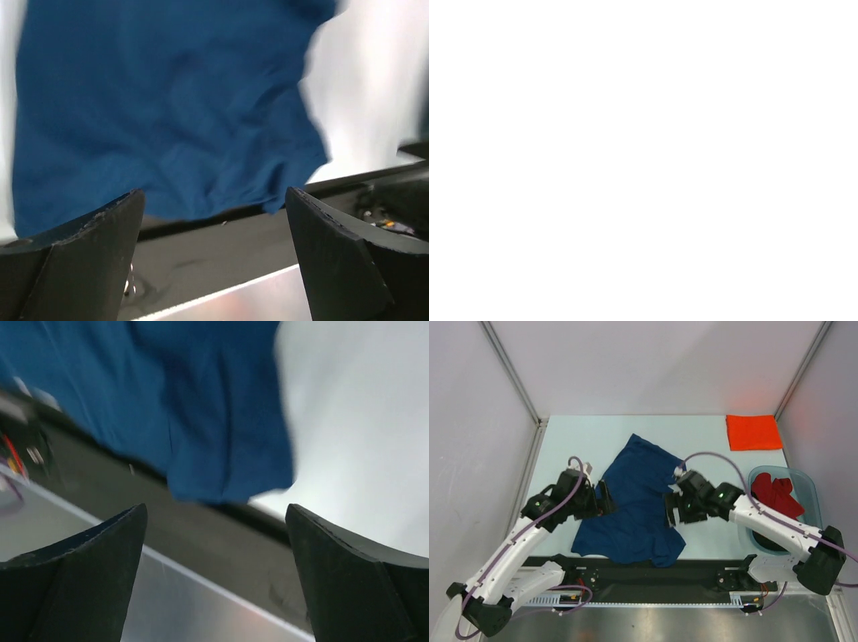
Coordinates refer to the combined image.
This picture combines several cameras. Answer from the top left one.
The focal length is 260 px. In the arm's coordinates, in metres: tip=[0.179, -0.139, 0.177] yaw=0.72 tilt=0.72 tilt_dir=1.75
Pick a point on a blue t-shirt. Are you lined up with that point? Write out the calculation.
Blue t-shirt: at (167, 106)
Spot straight below the gripper: (154, 140)
Offset right in the picture ≈ 0.016 m
Offset up in the picture ≈ 0.038 m
Picture right, in the arm's axes = (cos(yaw), sin(yaw)) = (cos(0.72), sin(0.72)) = (0.752, 0.659)
Picture up, in the arm's axes = (-sin(yaw), cos(yaw)) = (-0.659, 0.752)
Move = offset right × picture right + offset up × picture up = 0.016 × (0.752, 0.659) + 0.038 × (-0.659, 0.752) = (-0.013, 0.039) m
New position = tip + move = (0.179, -0.139) + (-0.013, 0.039) = (0.166, -0.100) m
Length of the move = √((-0.013)² + 0.039²) = 0.041 m
Lined up (within 0.02 m)? 0.041 ≥ 0.02, so no
